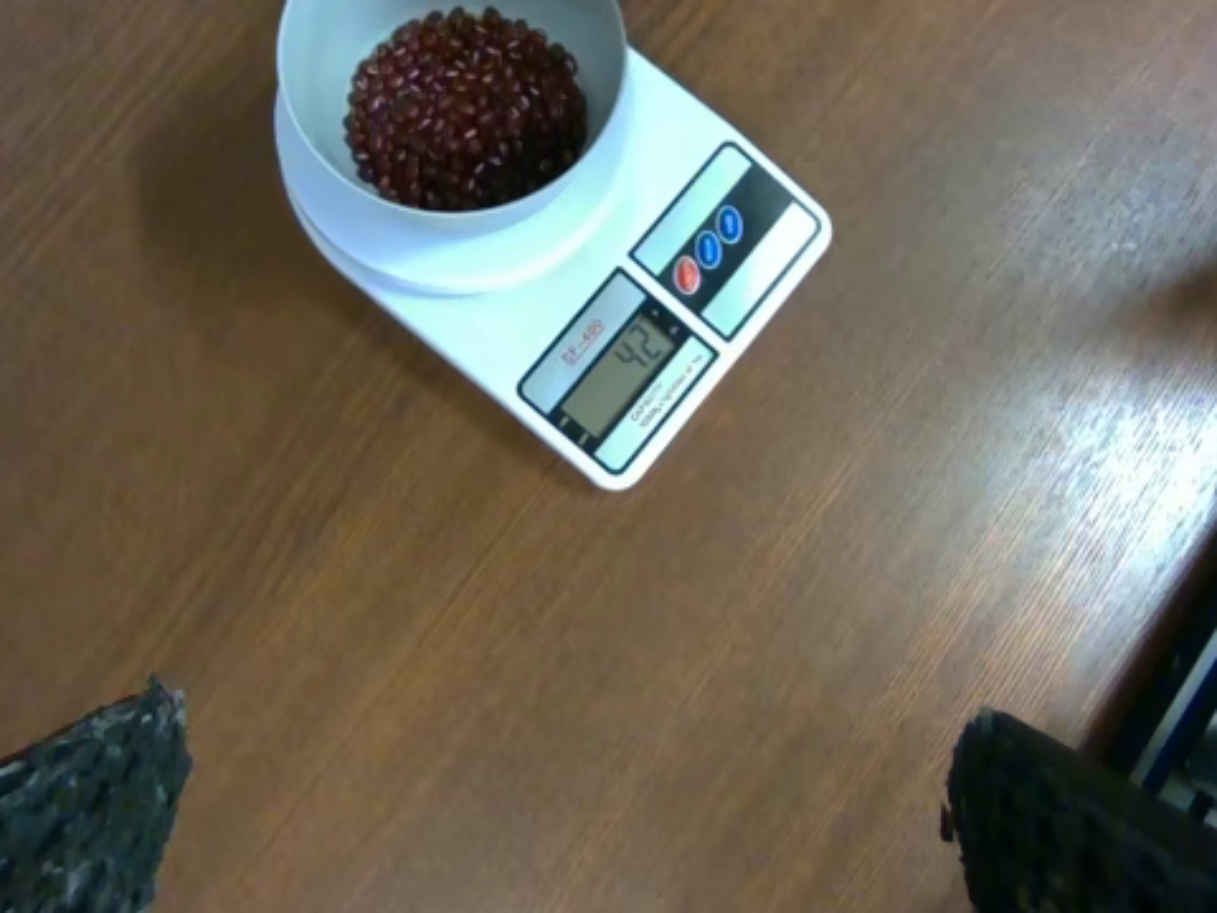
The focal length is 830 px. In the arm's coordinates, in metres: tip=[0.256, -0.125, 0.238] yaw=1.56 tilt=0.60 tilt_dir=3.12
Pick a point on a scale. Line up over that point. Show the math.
Scale: pixel (594, 308)
Going straight down, the gripper lands at: (575, 626)
Offset right in the image: about 0.006 m
Offset up in the image: about 0.130 m
Image right, in the arm's axes = (cos(yaw), sin(yaw)) = (cos(1.56), sin(1.56)) = (0.011, 1.000)
Image up, in the arm's axes = (-sin(yaw), cos(yaw)) = (-1.000, 0.011)
Move = offset right * image right + offset up * image up = 0.006 * (0.011, 1.000) + 0.130 * (-1.000, 0.011) = (-0.130, 0.007) m
Goal = tip + move = (0.256, -0.125) + (-0.130, 0.007) = (0.126, -0.118) m
Distance to move = sqrt((-0.130)^2 + 0.007^2) = 0.130 m
Lined up before moving (within 0.02 m)? 0.130 >= 0.02, so no
